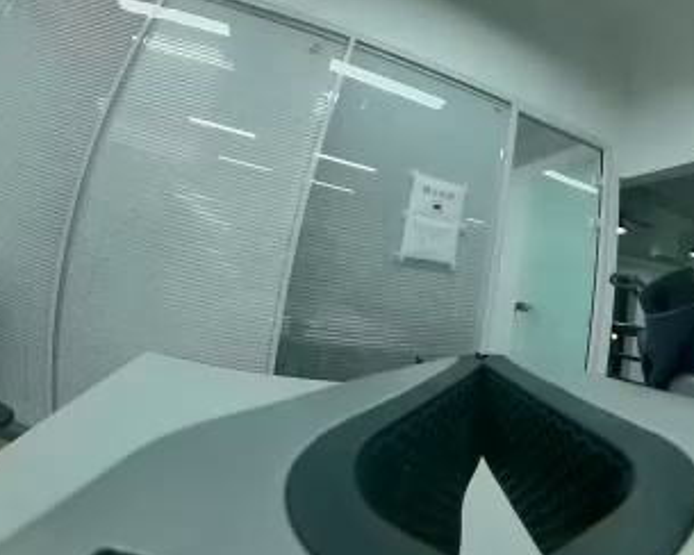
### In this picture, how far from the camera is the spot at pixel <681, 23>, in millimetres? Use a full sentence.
From the lens, the spot at pixel <681, 23> is about 1359 millimetres away.

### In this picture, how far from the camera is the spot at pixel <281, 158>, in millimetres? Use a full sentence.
From the lens, the spot at pixel <281, 158> is about 1778 millimetres away.

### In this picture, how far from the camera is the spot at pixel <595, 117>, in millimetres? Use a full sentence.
From the lens, the spot at pixel <595, 117> is about 2102 millimetres away.

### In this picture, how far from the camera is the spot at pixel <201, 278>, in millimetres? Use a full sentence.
From the lens, the spot at pixel <201, 278> is about 1760 millimetres away.

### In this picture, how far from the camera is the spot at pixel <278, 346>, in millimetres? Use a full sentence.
From the lens, the spot at pixel <278, 346> is about 1824 millimetres away.

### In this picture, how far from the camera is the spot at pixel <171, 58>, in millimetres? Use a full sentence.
From the lens, the spot at pixel <171, 58> is about 1678 millimetres away.

